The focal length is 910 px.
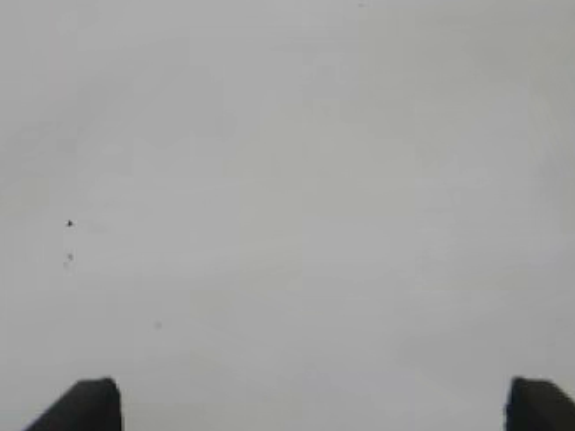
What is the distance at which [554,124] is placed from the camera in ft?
1.50

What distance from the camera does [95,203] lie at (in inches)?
17.53

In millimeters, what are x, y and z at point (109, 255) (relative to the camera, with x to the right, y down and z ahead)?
(-83, 19, 426)

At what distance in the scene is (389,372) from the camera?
38.1 centimetres

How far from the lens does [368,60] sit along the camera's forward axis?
1.619 ft

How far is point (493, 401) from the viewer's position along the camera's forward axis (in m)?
0.37

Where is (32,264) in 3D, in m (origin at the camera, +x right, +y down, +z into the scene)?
(-0.118, 0.023, 0.426)

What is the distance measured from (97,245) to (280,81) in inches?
5.28

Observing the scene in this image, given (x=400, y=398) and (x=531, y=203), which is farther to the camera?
(x=531, y=203)

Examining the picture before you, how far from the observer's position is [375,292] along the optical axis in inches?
15.93

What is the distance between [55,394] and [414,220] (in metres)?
0.18

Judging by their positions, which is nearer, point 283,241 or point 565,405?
point 565,405

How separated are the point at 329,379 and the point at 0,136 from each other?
0.722ft

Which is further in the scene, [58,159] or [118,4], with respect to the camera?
[118,4]

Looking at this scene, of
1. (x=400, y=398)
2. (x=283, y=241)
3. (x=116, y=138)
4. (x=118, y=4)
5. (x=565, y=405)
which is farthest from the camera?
(x=118, y=4)

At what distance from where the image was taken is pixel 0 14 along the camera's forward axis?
1.748 ft

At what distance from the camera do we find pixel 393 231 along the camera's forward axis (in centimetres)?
42.4

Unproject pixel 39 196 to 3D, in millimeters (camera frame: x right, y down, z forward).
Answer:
(-121, -9, 450)

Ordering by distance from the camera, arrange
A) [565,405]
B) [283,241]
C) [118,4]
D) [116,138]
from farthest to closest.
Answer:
[118,4]
[116,138]
[283,241]
[565,405]

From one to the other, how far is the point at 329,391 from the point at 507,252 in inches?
4.20

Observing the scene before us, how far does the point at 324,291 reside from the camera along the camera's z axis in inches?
16.02

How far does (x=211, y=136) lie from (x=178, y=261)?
0.08m

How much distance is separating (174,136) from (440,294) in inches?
6.35
